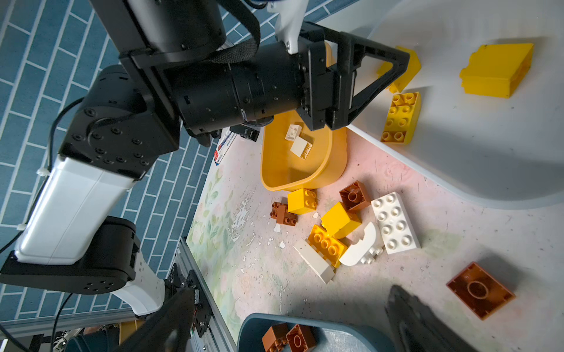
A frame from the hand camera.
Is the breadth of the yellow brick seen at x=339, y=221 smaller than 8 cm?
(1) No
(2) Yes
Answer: (2)
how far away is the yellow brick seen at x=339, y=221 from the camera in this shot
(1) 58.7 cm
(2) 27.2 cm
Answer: (2)
